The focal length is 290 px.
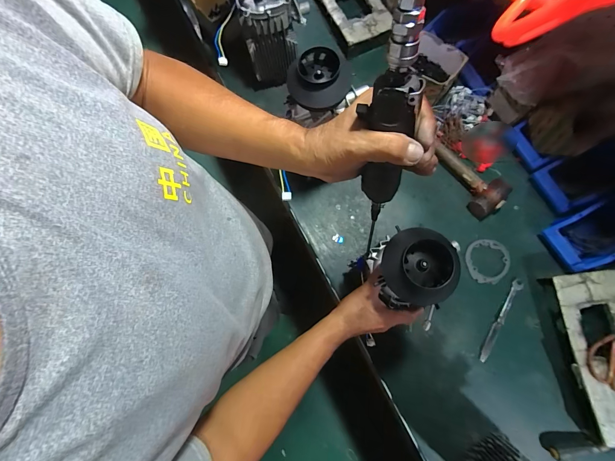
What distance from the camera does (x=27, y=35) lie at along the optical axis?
172 mm

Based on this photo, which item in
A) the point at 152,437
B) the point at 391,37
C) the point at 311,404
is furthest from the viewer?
the point at 311,404

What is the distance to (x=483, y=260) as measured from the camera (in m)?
0.71

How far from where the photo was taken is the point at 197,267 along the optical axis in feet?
0.86

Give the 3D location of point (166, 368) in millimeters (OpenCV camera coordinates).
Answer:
(-94, 92, 197)

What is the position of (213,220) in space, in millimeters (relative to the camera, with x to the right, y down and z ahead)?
(-104, -11, 325)

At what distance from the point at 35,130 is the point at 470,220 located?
798 millimetres

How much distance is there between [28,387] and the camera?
0.13 metres

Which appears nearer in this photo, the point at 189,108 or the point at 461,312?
the point at 189,108

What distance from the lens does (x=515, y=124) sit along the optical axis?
28.84 inches

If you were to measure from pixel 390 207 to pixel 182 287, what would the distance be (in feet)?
2.05

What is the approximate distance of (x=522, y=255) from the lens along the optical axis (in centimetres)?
71.3

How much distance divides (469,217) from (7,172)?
2.654 feet

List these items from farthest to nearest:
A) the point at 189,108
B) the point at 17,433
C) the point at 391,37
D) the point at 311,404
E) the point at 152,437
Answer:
the point at 311,404
the point at 189,108
the point at 391,37
the point at 152,437
the point at 17,433

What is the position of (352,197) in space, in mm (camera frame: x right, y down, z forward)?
(117, -84, 758)

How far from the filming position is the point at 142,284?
19.0 cm

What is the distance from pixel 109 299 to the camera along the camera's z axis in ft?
0.55

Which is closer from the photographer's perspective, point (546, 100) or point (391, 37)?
point (391, 37)

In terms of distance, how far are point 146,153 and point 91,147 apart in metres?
0.04

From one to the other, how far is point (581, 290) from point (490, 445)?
37.6cm

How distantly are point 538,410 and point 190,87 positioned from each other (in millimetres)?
919

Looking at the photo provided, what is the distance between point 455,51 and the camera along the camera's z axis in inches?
28.85

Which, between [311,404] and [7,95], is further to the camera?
[311,404]
